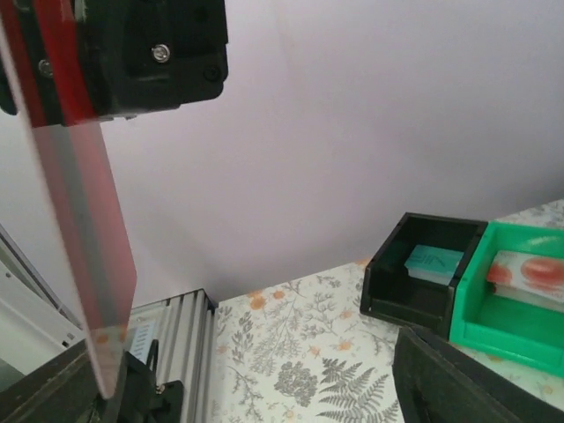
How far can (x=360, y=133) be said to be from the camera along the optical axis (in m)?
0.618

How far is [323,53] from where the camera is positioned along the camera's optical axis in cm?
55.3

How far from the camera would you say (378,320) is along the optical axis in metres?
0.558

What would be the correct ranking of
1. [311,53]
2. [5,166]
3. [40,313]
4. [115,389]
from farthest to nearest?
[5,166] → [311,53] → [40,313] → [115,389]

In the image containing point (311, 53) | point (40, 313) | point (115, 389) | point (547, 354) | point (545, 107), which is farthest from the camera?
point (545, 107)

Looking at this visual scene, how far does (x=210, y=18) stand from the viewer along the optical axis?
6.21 inches

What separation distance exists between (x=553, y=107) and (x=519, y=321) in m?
0.360

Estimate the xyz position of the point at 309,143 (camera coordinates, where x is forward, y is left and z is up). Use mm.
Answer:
(617, -44, 110)

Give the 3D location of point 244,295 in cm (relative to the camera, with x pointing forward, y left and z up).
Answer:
(69.5, 7.0, -15.6)

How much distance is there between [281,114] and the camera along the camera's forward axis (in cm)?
58.9

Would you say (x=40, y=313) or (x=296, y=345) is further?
(x=296, y=345)

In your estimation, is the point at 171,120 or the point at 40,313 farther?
the point at 171,120

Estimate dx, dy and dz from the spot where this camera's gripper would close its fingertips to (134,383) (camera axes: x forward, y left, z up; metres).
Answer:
(0.314, 0.160, -0.158)

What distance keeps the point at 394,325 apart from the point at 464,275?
12.4 cm

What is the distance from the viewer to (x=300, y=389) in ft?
1.635

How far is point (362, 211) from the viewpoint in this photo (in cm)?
68.9

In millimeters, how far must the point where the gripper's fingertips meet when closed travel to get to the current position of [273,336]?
521

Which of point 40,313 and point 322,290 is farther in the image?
point 322,290

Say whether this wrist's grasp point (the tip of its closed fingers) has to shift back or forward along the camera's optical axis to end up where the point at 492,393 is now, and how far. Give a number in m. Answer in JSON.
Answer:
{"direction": "back", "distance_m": 0.032}

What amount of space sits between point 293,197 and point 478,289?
30.8cm

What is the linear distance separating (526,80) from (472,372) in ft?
2.214

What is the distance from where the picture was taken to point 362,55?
0.561m

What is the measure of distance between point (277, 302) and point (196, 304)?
0.164 meters

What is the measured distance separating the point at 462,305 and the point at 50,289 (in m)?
0.722

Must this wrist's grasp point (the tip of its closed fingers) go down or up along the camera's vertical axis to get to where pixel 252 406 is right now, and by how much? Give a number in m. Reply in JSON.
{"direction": "down", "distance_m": 0.224}

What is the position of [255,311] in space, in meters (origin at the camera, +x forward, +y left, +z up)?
(0.650, 0.047, -0.173)

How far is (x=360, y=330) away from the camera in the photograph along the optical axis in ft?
1.812
